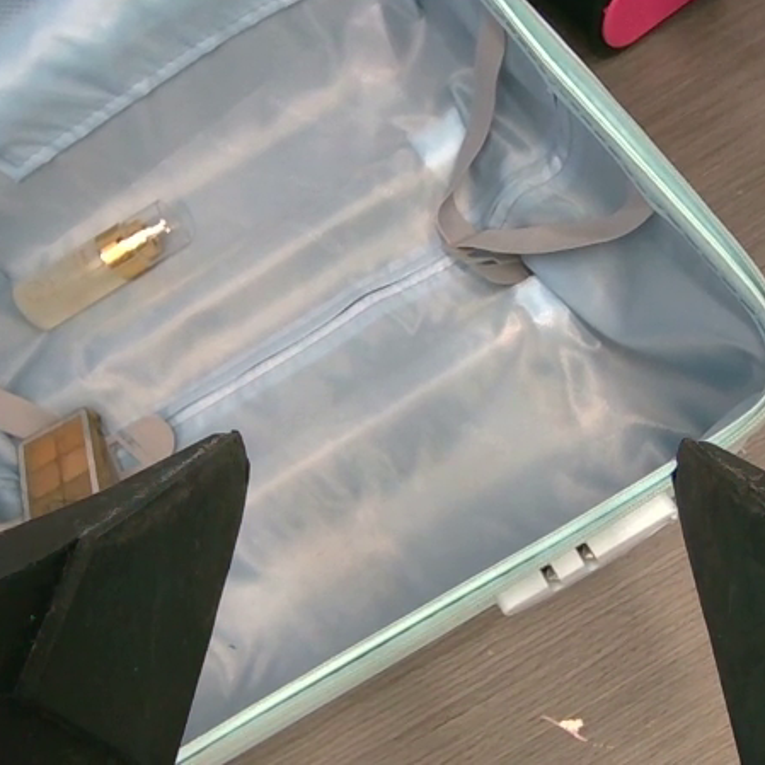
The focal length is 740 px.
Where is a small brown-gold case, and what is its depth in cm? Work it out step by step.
Location: (65, 467)
Edge pixels: (22, 478), (106, 444)
Size in pixels = sqrt((106 - 22)^2 + (478 - 444)^2) = 91 px
True size: about 5.5 cm
Depth = focal length * true size / size in pixels = 740 * 5.5 / 91 = 44.7 cm
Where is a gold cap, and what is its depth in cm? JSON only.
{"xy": [99, 263], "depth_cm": 50.5}
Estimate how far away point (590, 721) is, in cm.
36.2
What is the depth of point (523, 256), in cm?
42.6
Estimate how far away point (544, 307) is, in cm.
41.3
